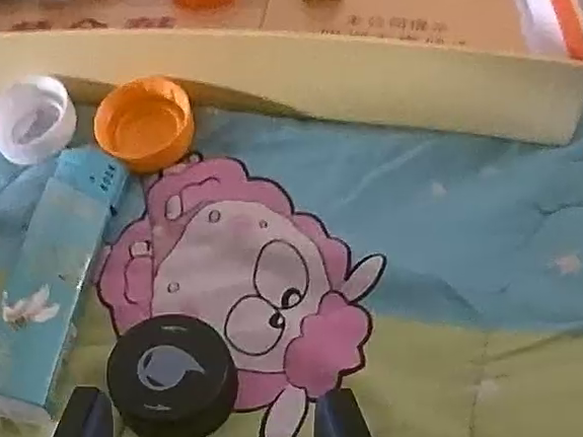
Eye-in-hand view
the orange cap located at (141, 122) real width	1.2 inches.
